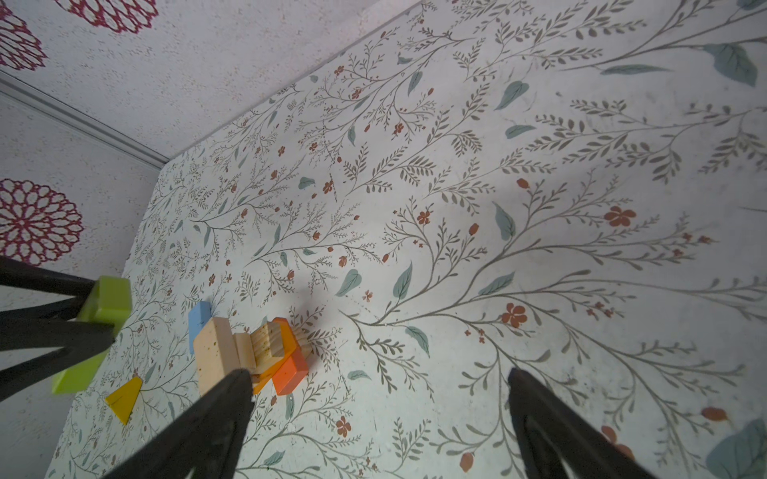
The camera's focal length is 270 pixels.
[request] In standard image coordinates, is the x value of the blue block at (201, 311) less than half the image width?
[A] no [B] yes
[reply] [B]
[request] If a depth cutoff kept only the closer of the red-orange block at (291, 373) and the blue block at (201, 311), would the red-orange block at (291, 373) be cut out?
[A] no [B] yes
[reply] [A]
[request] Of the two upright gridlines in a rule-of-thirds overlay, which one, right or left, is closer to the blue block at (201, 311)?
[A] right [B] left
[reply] [B]
